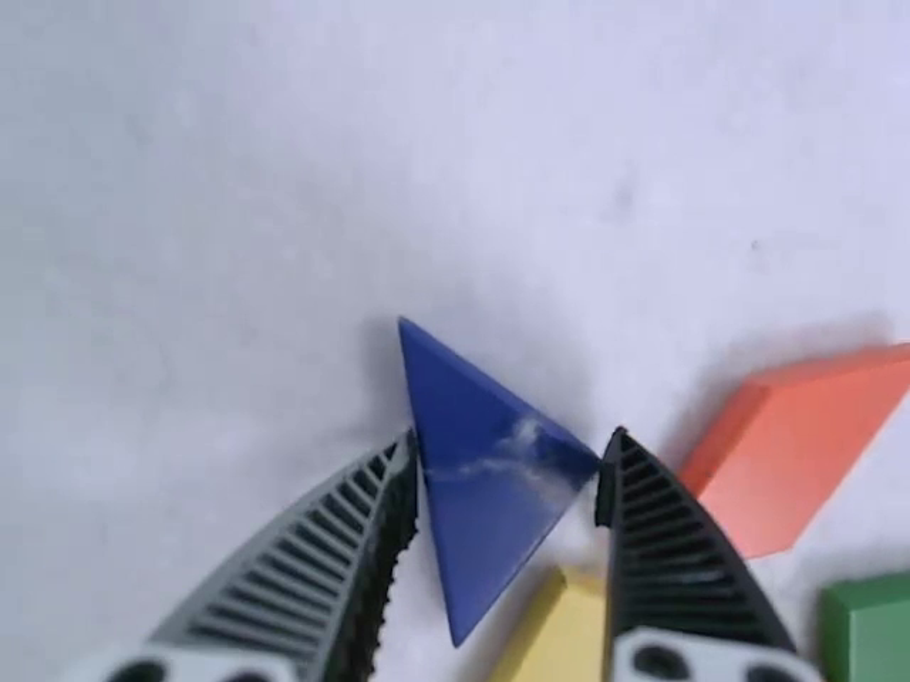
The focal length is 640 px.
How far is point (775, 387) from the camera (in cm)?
11.9
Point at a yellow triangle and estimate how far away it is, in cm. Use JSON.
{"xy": [569, 631], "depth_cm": 12.6}
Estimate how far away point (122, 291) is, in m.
0.119
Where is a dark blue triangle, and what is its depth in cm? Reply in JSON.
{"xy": [469, 412], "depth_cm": 11.5}
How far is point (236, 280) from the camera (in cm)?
11.9
